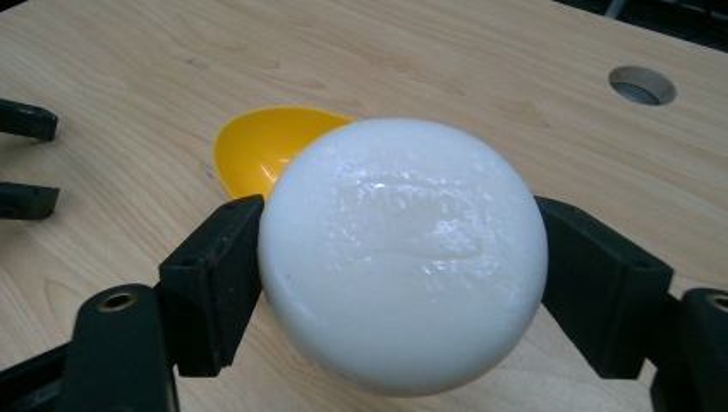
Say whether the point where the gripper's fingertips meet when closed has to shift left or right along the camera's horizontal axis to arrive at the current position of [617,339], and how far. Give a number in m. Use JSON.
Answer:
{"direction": "right", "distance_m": 0.040}

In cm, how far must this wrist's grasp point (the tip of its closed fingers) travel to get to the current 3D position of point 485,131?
18.8

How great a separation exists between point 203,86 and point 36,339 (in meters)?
0.204

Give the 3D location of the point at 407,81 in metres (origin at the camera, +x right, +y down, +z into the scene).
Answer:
(0.037, -0.102, 0.303)

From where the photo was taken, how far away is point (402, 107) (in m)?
0.286

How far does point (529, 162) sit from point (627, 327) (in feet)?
0.661

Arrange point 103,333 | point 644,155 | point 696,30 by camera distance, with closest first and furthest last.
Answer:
point 103,333
point 644,155
point 696,30

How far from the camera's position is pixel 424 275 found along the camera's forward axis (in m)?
0.075

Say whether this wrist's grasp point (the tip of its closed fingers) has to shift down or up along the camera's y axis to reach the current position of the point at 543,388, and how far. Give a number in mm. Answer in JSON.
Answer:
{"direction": "down", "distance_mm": 78}

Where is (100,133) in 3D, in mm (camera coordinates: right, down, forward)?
(-195, -55, 276)

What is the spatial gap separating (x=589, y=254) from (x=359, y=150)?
0.177ft

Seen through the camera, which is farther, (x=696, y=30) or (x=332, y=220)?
(x=696, y=30)

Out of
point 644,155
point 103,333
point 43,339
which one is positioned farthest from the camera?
point 644,155

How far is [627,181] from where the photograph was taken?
0.802 feet

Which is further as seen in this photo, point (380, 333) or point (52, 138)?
point (52, 138)

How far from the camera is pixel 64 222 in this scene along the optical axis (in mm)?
232

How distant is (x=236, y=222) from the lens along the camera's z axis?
8.3 cm

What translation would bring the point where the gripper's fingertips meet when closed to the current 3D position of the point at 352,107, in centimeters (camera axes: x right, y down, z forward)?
(-1.6, -8.5, 17.4)

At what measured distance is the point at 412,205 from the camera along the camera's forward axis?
0.262 ft

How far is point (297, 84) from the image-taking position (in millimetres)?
302

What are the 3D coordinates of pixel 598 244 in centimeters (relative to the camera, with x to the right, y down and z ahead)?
(4.8, 0.8, 7.5)

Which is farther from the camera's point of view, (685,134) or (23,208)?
(685,134)

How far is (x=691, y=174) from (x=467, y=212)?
260mm

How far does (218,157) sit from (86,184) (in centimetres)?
12.8

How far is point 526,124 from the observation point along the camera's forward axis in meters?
0.274

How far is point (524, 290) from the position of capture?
0.249ft
